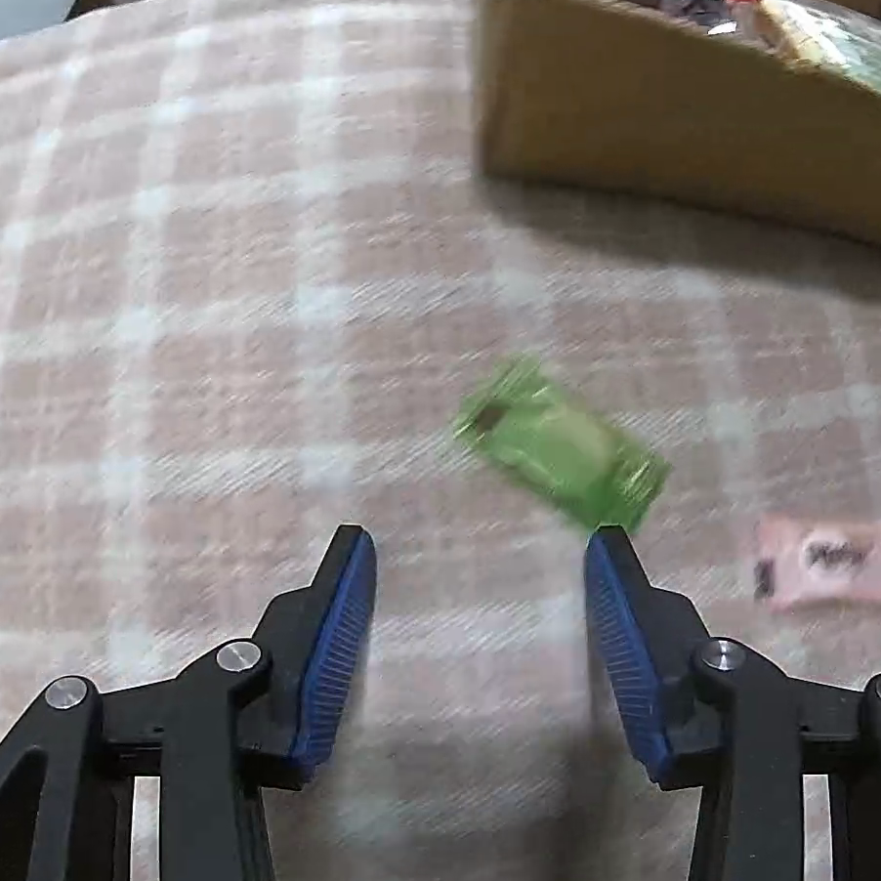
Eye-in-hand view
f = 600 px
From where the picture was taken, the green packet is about 13.0 cm away.
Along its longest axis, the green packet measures 4.7 cm.
